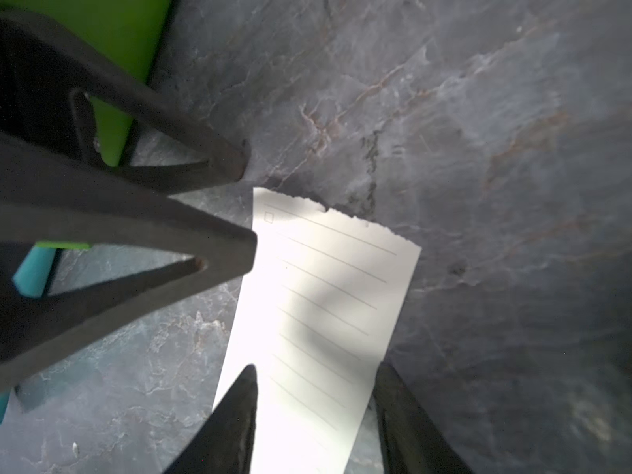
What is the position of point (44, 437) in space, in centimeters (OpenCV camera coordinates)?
(-24.4, 16.8, 24.3)

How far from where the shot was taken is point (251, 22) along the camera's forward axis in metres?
0.12

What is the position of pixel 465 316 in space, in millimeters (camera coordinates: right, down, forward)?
(48, 24, 86)

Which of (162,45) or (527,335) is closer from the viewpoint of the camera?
(527,335)

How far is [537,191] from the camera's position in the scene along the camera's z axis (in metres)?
0.08

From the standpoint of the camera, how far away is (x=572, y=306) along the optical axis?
2.91 inches

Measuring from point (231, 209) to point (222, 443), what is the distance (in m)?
0.09

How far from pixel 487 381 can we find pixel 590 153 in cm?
6.7

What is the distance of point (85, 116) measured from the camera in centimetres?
8.4

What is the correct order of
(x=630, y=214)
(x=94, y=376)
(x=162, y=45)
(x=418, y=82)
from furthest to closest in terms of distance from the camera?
(x=94, y=376)
(x=162, y=45)
(x=418, y=82)
(x=630, y=214)

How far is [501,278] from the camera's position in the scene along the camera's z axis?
3.19 inches

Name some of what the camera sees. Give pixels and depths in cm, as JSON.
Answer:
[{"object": "table", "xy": [509, 163], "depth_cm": 7.9}]

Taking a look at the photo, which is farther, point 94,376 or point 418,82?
point 94,376

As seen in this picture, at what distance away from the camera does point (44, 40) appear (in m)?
0.07

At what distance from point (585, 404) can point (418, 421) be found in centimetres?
4.7

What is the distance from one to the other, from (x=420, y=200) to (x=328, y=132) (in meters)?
0.04

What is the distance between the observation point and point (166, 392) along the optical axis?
0.16 meters

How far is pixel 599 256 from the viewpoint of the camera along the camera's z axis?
7.1cm
